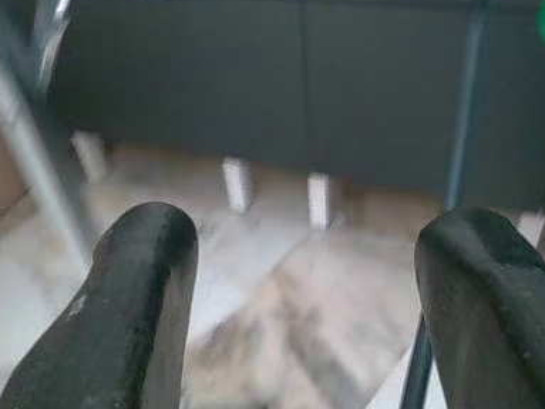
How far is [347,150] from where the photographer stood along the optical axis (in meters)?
0.960

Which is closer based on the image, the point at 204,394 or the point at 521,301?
the point at 521,301

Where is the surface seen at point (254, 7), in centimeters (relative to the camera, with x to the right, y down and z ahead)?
(-2.8, -29.3, 86.4)

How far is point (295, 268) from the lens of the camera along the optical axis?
3.782 ft

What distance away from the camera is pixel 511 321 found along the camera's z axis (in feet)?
0.226

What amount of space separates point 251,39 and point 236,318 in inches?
19.75

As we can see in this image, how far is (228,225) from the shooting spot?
1266mm

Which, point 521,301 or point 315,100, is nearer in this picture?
point 521,301

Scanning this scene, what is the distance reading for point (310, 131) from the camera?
3.167 ft

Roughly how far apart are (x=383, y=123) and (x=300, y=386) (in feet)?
1.473

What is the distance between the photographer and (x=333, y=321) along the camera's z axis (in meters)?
1.048

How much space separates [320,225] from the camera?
1235mm

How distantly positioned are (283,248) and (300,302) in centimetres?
14.7

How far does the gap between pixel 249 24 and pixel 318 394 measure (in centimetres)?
59.6

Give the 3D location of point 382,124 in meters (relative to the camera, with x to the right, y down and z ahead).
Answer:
(0.171, -0.124, 0.907)

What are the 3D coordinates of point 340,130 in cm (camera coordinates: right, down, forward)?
(11.1, -12.0, 94.2)

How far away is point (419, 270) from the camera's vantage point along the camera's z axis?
116 mm

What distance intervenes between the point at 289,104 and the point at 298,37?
118mm

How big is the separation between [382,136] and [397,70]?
0.375 feet

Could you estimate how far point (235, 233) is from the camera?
1.248 meters
